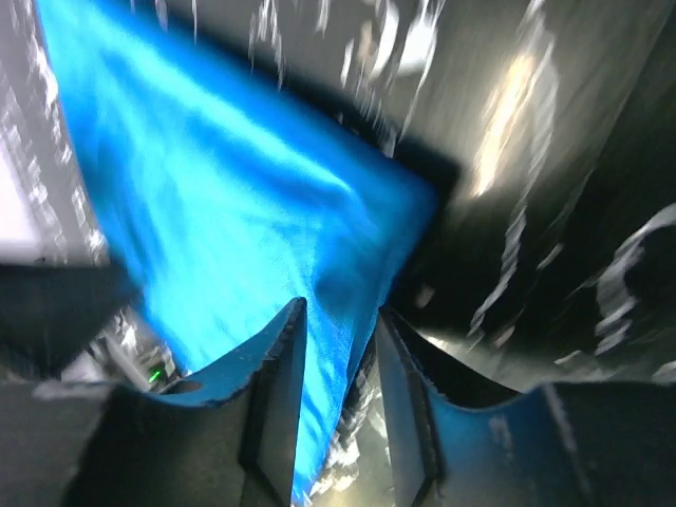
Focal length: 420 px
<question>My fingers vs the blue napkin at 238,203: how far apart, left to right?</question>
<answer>Something like 4.2 cm left.</answer>
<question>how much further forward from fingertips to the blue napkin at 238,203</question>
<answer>4.9 cm in the pointing direction.</answer>
